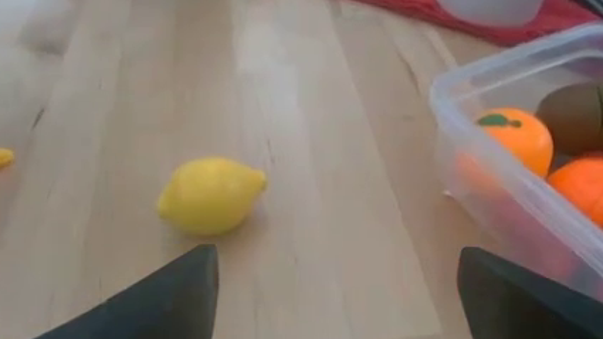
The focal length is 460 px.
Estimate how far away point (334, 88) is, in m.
0.367
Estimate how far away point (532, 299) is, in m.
0.079
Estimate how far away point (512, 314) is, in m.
0.084
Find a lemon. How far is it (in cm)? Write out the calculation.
Location: (213, 190)
Opposite edges: (173, 172), (245, 215)
Span in pixels = √((245 - 173)² + (215 - 172)²) = 84 px
True span ≈ 4.6 cm
Depth = focal length · true span / span in pixels = 460 · 4.6 / 84 = 25.2 cm
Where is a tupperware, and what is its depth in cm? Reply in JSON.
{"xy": [549, 239], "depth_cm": 22.3}
